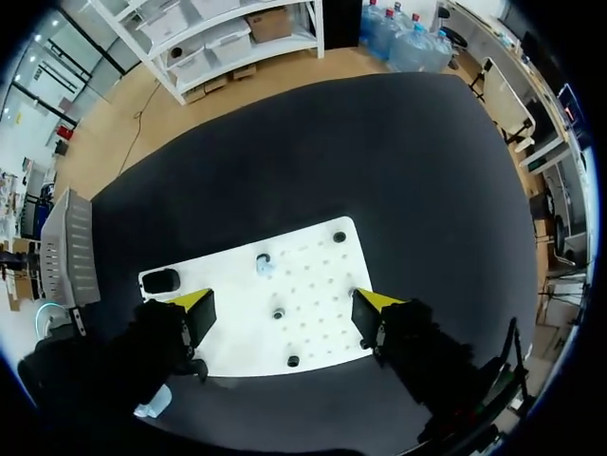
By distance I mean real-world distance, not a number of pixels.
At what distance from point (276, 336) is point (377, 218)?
0.552 ft

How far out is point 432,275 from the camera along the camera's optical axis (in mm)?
186

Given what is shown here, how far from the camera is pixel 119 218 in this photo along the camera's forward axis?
0.254 m

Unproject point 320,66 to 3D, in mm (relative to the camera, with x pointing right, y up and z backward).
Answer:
(212, 1144, -1140)

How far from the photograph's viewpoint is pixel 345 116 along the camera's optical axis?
0.229m

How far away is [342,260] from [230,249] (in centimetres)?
12.0

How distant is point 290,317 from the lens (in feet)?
0.634

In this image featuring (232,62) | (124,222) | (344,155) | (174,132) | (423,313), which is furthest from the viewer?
(174,132)

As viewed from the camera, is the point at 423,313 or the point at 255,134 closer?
the point at 423,313

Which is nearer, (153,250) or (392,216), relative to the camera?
(392,216)

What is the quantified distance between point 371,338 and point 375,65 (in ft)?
5.663

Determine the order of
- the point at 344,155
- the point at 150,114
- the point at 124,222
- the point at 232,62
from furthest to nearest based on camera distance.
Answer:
1. the point at 150,114
2. the point at 232,62
3. the point at 124,222
4. the point at 344,155

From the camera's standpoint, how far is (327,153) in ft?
0.734

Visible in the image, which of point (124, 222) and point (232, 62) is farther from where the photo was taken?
point (232, 62)

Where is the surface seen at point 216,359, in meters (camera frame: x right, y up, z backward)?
(-0.092, -0.171, -0.193)

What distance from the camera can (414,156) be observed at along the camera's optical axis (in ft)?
0.690

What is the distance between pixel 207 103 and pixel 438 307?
1637 millimetres

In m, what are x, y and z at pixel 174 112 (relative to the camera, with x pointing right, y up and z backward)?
(-0.953, 0.887, -1.251)

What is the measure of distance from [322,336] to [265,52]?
5.133 feet

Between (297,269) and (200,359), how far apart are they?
17.8cm

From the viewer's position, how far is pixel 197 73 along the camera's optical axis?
1027 mm

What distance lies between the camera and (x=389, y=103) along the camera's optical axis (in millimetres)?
226

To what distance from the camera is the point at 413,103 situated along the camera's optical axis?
222 millimetres
